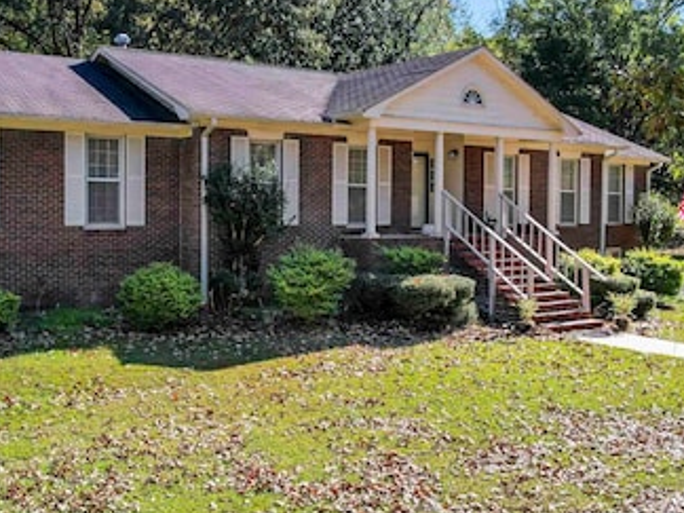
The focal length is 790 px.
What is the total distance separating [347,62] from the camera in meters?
32.5

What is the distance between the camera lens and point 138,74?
1536cm

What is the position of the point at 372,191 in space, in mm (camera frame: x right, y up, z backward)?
(583, 1269, -15306)

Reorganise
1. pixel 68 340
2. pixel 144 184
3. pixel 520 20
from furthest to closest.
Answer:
pixel 520 20
pixel 144 184
pixel 68 340

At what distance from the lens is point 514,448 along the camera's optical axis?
8.14m

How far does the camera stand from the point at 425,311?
13685 mm

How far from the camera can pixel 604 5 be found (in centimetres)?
3008

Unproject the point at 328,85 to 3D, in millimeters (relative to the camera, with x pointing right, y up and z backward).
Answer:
(-336, 4100, -18867)

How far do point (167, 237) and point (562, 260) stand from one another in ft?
26.7

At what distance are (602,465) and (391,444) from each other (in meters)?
2.03

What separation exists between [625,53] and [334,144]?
18.2m

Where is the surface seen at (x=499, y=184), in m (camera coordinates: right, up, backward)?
(3.54, 1.63, -18.03)

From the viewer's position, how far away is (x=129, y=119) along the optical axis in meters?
13.8

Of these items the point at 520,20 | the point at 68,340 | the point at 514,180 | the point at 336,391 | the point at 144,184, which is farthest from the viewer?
the point at 520,20

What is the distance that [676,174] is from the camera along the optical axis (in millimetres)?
8681

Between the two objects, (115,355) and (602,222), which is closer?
(115,355)

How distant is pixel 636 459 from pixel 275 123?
8.92 metres

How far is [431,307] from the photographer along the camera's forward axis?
1361 cm

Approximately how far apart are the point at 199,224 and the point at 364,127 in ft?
13.0

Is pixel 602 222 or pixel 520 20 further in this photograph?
pixel 520 20

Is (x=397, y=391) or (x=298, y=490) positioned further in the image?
(x=397, y=391)

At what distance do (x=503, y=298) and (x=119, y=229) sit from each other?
7261mm

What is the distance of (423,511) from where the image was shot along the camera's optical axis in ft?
21.2
